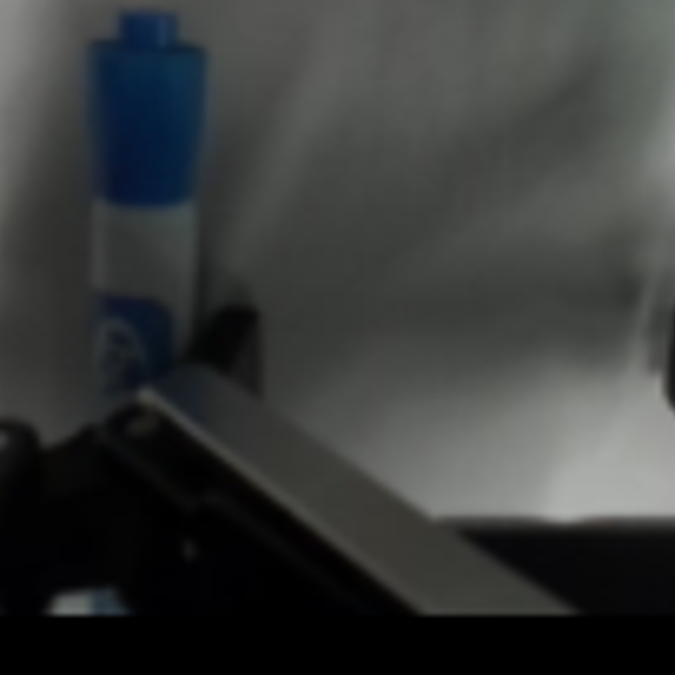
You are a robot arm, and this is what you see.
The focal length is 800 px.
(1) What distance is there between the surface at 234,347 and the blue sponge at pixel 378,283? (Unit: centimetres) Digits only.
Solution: Blue sponge not visible
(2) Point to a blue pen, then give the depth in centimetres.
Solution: 148,195, 12.7 centimetres
